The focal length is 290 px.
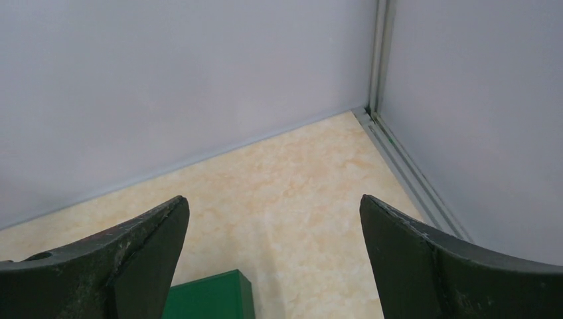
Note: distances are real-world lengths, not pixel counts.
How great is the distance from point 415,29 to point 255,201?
0.474 m

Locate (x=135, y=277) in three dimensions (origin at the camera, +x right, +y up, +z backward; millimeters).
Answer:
(-48, -38, -93)

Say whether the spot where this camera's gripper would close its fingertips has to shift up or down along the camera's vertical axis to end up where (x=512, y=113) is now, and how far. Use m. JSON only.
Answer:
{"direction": "up", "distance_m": 0.086}

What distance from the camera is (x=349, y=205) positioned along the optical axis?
61.3cm

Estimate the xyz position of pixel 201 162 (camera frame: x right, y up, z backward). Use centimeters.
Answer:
(-21.1, -0.3, -75.7)

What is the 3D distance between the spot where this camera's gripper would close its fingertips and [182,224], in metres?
0.046

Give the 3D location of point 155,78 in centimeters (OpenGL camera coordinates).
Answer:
(-25.6, 16.7, -57.7)

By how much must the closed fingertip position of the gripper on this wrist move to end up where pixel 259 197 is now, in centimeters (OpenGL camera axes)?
(-4.8, -6.2, -51.6)

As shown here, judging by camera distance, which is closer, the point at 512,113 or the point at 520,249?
the point at 512,113

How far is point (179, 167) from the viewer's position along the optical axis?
759 millimetres

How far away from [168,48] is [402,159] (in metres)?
0.554

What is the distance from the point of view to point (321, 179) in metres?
0.664

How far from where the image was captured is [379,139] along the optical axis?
28.14 inches

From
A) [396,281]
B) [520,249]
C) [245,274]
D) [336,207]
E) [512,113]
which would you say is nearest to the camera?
[396,281]

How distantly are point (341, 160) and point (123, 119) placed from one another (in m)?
0.502

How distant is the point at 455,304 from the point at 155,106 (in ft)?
2.157

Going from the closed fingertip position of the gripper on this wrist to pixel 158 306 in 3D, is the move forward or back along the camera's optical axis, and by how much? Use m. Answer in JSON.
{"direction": "back", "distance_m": 0.038}

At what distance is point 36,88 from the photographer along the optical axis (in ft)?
1.728

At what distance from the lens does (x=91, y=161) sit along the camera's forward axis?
0.685 m

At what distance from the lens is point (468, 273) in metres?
0.065

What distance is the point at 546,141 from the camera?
0.355m

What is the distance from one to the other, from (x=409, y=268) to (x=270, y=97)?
2.076 feet

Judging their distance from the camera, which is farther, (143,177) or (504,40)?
(143,177)

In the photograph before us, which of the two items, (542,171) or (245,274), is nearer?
(542,171)

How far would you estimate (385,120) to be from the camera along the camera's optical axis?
761 mm

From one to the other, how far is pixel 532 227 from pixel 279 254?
1.364 ft

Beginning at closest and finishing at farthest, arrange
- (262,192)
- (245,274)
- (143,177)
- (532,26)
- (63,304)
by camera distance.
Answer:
(63,304) → (532,26) → (245,274) → (262,192) → (143,177)
